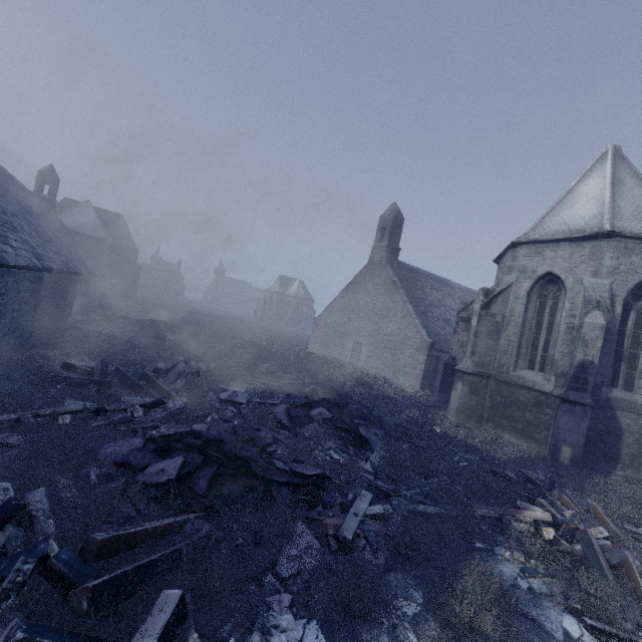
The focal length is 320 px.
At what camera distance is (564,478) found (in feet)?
27.6

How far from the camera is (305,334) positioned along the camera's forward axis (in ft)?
198

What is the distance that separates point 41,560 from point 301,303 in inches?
2936

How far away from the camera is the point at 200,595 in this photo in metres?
2.92

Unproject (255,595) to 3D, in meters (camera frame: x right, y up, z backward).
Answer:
(-0.66, -2.74, -3.20)

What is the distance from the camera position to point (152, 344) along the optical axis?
1577 cm

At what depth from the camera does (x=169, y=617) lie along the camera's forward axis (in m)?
2.51

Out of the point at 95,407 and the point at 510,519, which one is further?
the point at 95,407

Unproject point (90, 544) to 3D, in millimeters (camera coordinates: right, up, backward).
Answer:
(-2125, -2060, -2963)

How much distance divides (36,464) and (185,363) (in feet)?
22.1

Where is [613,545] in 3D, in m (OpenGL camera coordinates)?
(5.18, -3.97, -5.68)

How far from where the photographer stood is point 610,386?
403 inches

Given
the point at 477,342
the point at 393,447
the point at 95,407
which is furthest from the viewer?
the point at 477,342

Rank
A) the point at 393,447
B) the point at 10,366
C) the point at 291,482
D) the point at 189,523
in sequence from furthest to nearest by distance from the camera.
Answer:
the point at 10,366
the point at 393,447
the point at 291,482
the point at 189,523

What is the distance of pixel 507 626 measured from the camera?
3535 mm

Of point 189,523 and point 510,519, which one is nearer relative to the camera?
point 189,523

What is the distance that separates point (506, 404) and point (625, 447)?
10.7ft

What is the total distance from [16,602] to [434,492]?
5966 mm

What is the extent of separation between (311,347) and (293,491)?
24.5 meters

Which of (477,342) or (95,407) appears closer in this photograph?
(95,407)

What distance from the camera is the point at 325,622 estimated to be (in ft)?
10.2

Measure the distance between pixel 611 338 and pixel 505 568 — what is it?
28.9ft

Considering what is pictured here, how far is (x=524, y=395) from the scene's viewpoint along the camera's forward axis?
1120 cm
